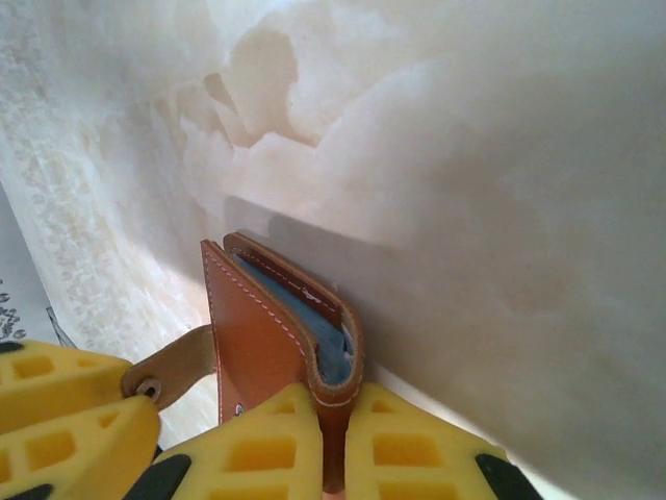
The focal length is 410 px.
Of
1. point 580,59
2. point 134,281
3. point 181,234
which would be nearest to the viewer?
point 580,59

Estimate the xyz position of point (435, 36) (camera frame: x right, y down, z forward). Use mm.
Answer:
(17, -35, 66)

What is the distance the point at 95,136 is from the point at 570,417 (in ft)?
0.713

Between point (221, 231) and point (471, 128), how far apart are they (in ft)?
0.315

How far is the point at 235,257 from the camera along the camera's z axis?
13.3cm

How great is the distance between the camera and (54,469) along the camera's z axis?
9.5 centimetres

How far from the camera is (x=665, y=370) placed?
0.060 metres

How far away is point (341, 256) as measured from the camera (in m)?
0.101

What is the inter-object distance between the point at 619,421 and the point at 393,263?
0.049 meters

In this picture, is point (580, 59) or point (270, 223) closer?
point (580, 59)

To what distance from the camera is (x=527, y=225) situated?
0.219 feet

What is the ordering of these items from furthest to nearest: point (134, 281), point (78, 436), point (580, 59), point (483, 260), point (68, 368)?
point (134, 281) → point (68, 368) → point (78, 436) → point (483, 260) → point (580, 59)

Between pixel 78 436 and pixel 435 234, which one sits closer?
pixel 435 234

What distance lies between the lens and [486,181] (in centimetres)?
6.9

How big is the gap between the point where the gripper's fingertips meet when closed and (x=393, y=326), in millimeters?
23

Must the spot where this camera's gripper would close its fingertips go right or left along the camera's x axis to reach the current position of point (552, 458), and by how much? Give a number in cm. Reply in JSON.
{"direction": "right", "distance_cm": 4.2}

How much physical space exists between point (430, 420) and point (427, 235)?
0.113 feet

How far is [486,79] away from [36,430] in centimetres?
12.9

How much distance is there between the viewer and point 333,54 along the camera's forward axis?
3.22 inches

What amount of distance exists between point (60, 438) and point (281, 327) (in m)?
0.067

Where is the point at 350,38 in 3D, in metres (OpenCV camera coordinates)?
(0.003, -0.041, 0.078)

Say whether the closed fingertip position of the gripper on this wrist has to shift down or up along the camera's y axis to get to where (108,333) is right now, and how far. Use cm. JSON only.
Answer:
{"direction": "down", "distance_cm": 3.1}

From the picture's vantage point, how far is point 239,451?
68 mm

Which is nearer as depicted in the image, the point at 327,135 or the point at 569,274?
the point at 569,274

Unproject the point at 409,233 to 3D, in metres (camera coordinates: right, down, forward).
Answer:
(0.016, -0.004, 0.084)

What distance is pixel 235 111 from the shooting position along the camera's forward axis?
11.1cm

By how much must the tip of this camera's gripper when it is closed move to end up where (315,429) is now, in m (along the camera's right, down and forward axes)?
(-0.004, -0.005, -0.022)
